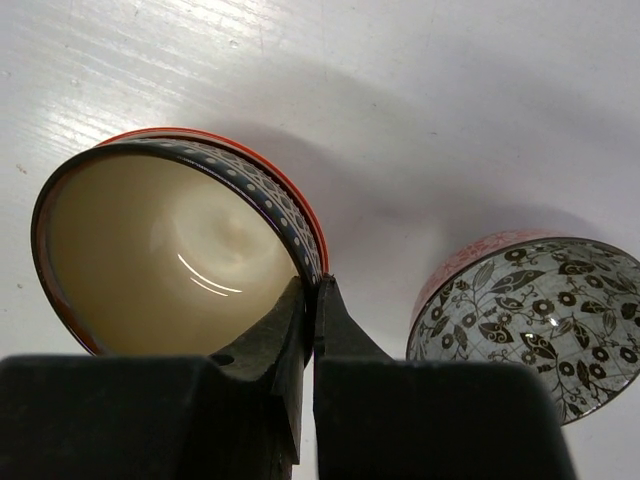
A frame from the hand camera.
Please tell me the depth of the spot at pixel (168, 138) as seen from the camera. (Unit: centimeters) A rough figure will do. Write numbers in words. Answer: thirteen centimetres
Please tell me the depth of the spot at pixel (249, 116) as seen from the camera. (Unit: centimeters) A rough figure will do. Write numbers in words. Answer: nineteen centimetres
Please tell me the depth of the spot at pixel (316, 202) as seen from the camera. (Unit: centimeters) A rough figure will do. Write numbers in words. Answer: twenty-one centimetres
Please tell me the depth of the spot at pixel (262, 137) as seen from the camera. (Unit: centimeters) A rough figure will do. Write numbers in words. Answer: nineteen centimetres
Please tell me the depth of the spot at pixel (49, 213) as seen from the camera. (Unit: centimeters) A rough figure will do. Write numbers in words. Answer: fourteen centimetres
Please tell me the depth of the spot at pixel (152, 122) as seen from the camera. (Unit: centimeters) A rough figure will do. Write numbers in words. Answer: nineteen centimetres
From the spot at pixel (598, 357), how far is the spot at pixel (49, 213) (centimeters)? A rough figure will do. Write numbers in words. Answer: twenty-six centimetres
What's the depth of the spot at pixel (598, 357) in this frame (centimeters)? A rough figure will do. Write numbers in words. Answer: twenty centimetres
